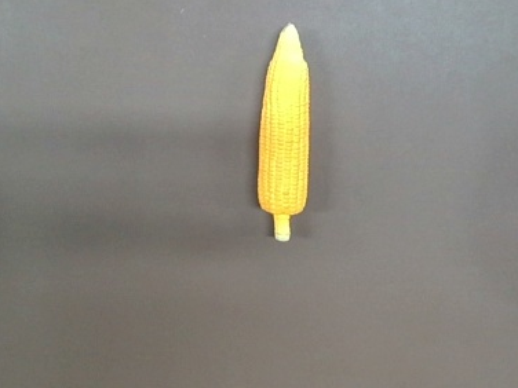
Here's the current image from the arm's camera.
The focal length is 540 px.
The longest side of the corn is approximately 0.209 m.
The corn is roughly 0.048 m across.
In camera coordinates, the corn has a depth of 0.519 m.
